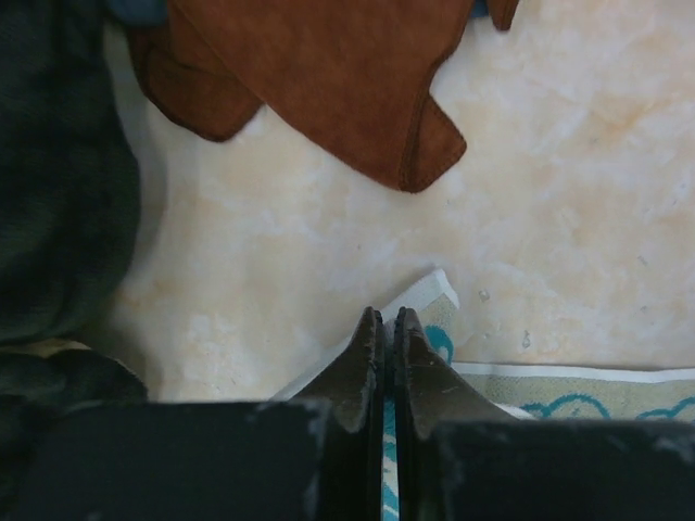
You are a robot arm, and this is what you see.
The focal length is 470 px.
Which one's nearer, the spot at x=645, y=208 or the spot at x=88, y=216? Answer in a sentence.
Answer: The closer one is the spot at x=88, y=216.
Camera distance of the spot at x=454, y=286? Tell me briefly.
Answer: Close to 11.3 in.
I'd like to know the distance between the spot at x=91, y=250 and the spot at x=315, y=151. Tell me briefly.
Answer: 5.3 in
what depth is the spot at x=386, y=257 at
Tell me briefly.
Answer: 11.4 in from the camera.
